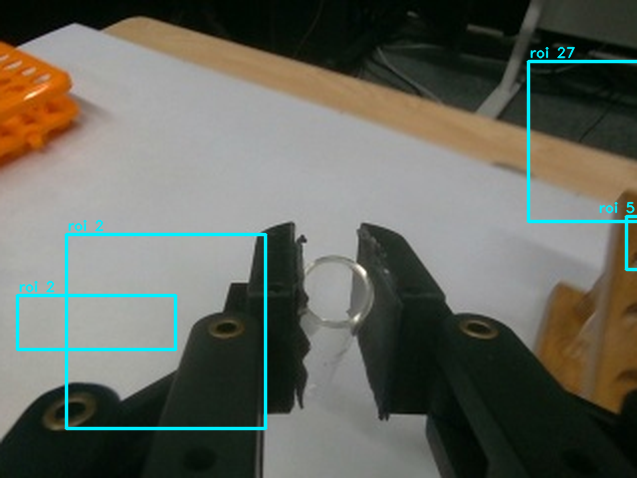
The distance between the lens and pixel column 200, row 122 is 15 inches.
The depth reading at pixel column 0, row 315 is 10 inches.
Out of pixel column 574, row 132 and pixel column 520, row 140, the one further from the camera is pixel column 574, row 132.
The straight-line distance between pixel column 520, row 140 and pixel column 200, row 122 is 12 inches.
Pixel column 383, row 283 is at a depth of 3 inches.
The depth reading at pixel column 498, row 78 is 67 inches.
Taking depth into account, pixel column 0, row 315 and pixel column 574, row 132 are 65 inches apart.
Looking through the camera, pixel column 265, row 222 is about 12 inches away.
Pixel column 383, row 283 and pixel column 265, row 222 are 9 inches apart.
